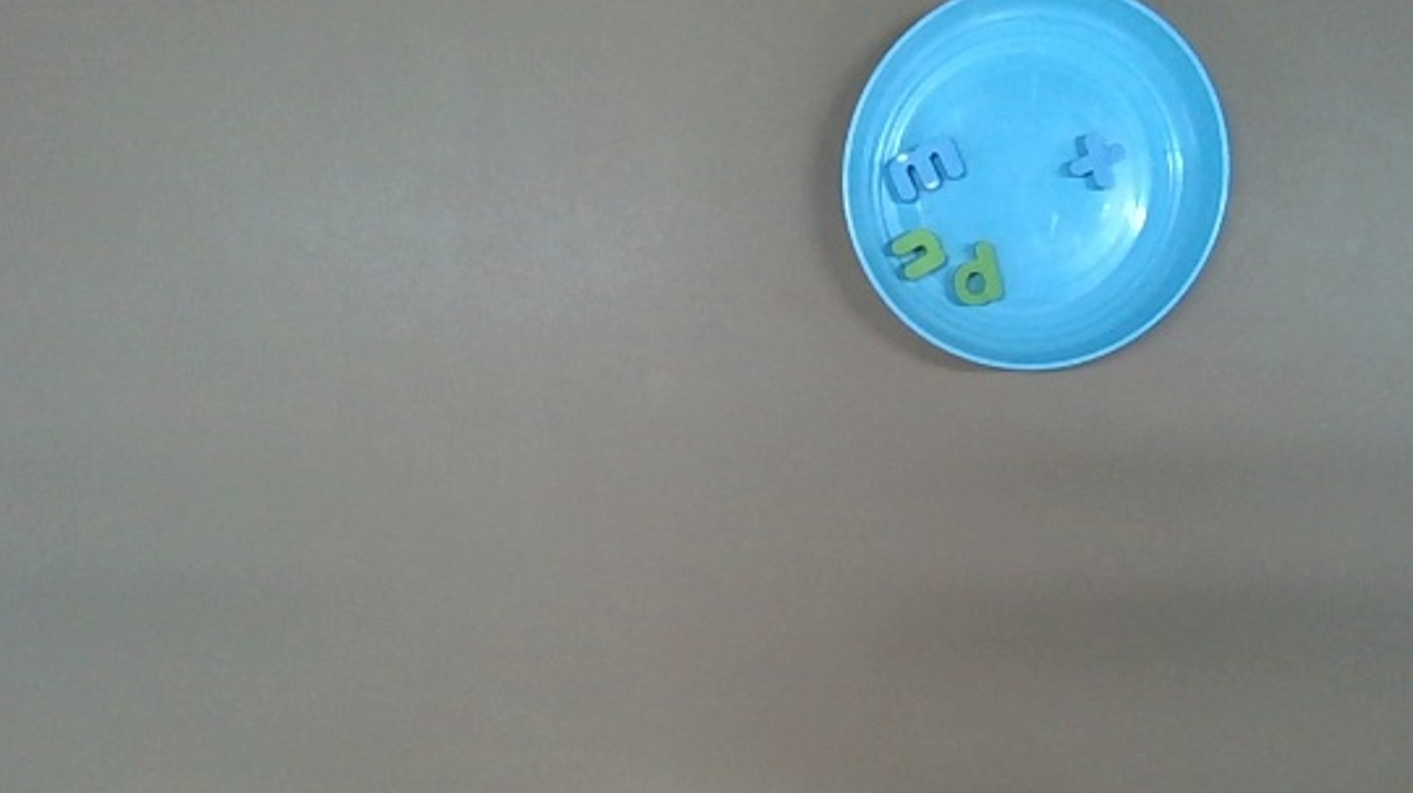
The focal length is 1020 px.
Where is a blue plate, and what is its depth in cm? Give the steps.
Position in the image: (1040, 137)
Endpoints: (843, 172), (1228, 172)
Apparent size = 1228 - 843 = 385 px
Physical size ≈ 19.9 cm
Depth = focal length × physical size / apparent size = 1020 × 19.9 / 385 = 52.7 cm
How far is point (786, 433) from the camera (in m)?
0.58
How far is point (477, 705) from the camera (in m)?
0.61
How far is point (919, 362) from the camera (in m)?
0.57
